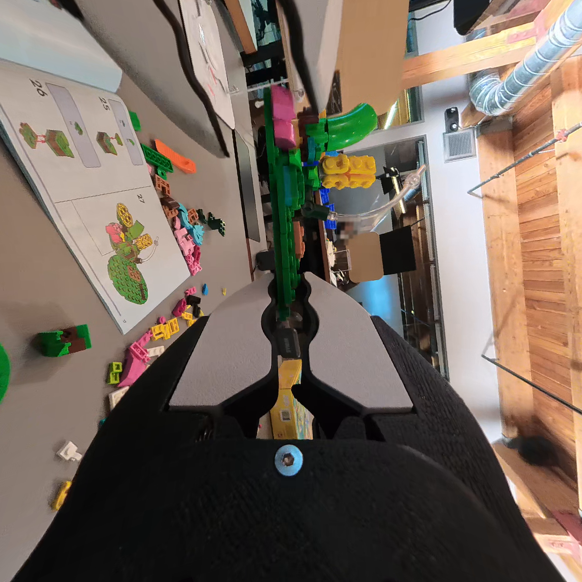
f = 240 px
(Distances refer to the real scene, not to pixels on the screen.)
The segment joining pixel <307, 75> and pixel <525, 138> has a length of 4.59m.
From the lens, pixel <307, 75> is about 0.09m away.
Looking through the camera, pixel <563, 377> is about 2.95m away.
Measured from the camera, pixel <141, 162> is 0.26m away.
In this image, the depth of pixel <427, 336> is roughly 3.90m.
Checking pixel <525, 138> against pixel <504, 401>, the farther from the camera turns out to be pixel <504, 401>.
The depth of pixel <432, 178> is 3.58m.
